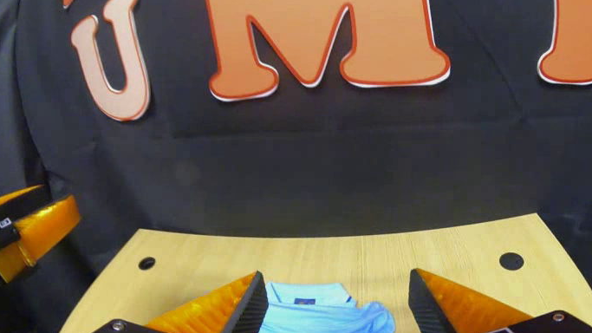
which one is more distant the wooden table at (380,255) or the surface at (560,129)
the wooden table at (380,255)
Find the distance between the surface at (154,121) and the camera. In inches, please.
19.4 in
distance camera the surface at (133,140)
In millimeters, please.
540 mm
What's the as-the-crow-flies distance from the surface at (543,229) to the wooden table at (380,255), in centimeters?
38.0 cm
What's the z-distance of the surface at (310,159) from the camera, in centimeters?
46.8 cm
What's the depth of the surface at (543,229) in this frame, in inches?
16.4 in
